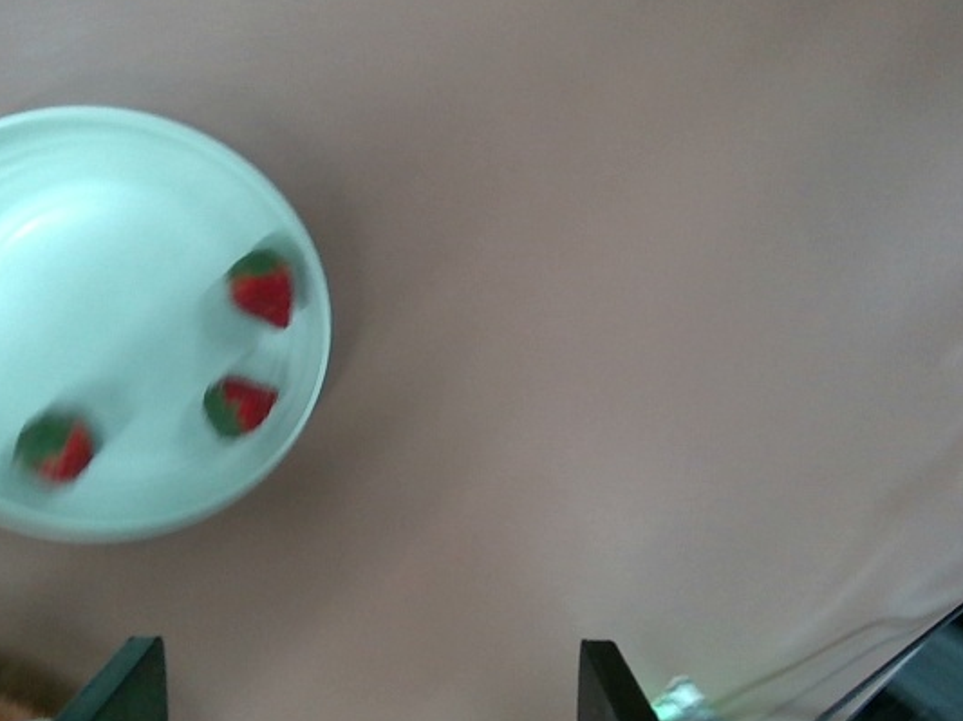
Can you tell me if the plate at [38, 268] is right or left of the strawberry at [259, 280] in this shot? left
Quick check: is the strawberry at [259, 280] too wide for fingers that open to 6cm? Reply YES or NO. NO
